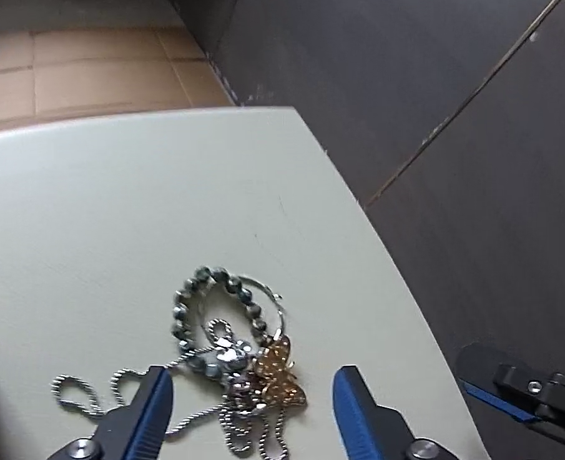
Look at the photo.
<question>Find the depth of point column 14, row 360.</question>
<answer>14.7 cm.</answer>
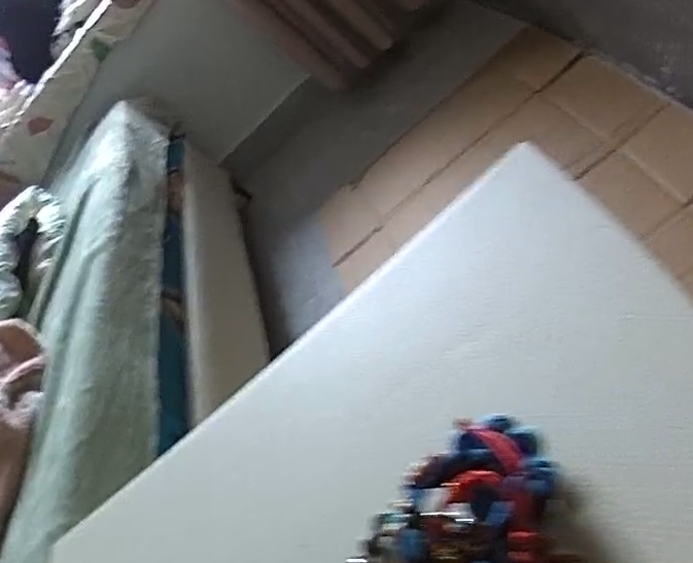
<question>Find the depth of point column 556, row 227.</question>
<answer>27.4 cm.</answer>
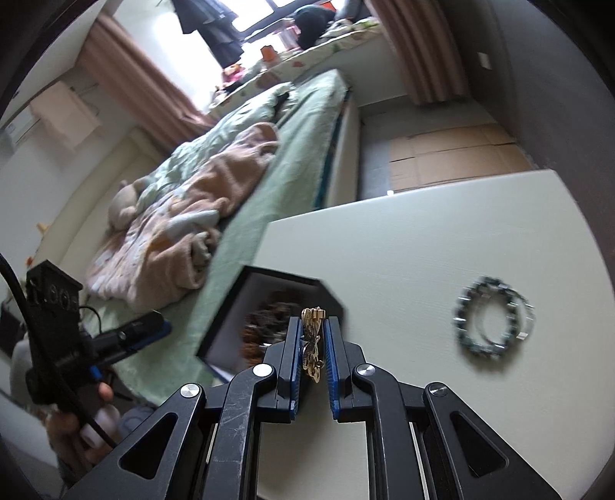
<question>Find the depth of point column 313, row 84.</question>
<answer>98.6 cm.</answer>
